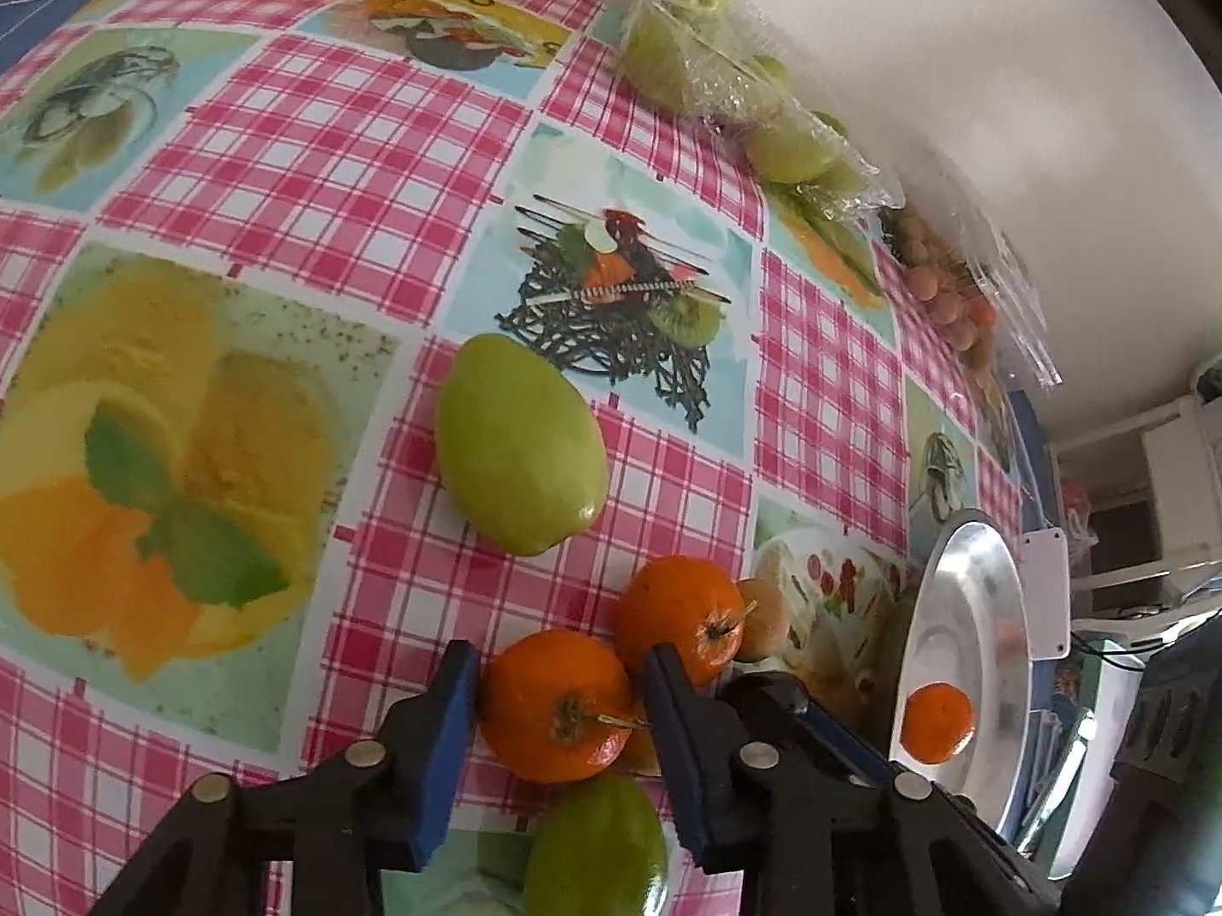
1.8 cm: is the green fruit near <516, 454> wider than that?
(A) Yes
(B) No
A
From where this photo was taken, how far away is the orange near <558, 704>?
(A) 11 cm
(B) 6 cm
A
